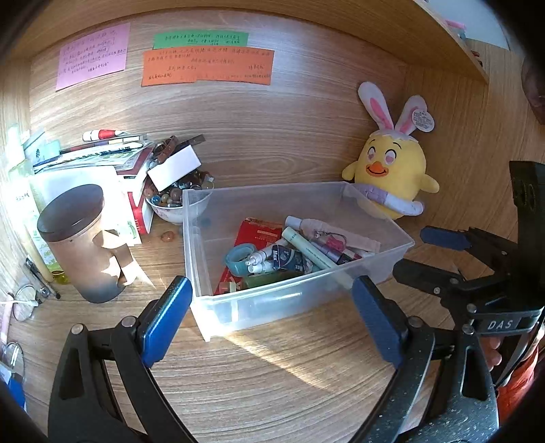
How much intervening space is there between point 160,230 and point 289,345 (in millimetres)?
246

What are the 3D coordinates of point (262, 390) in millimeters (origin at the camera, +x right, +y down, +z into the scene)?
(-10, 149, 142)

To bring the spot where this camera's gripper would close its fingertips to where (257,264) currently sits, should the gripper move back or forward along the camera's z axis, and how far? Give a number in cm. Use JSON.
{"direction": "forward", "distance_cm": 7.8}

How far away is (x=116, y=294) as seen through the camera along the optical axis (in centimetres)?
18.1

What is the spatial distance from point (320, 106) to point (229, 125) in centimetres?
17.2

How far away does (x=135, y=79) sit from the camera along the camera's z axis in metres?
0.212

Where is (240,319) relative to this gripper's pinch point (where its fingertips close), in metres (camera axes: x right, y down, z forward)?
(-0.028, 0.053, 0.041)

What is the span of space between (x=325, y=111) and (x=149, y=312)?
40.2cm

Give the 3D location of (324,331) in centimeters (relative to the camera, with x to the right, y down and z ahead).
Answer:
(5.5, 11.7, 19.8)

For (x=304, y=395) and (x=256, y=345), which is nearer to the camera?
(x=304, y=395)

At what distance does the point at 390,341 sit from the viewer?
63 mm

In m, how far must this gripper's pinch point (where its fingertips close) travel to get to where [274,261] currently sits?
0.087

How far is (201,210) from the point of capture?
268 mm

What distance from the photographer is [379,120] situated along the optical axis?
0.356m

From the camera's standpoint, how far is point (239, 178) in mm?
378

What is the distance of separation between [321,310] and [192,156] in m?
0.254

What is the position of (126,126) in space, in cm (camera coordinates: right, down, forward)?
(-23.6, -15.3, 25.1)

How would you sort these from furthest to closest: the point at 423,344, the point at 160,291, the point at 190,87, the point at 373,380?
the point at 190,87
the point at 160,291
the point at 373,380
the point at 423,344

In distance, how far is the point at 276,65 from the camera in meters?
0.275

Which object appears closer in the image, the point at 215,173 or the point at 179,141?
the point at 179,141

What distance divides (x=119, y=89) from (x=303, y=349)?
428 mm

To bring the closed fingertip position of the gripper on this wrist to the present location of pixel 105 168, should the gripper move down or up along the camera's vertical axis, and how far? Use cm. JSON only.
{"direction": "up", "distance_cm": 9.1}

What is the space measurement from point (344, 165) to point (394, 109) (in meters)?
0.194

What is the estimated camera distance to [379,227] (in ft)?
0.900

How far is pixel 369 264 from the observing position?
196mm

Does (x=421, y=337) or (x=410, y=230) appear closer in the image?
(x=421, y=337)

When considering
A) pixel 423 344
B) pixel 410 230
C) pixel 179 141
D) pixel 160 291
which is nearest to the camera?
pixel 423 344
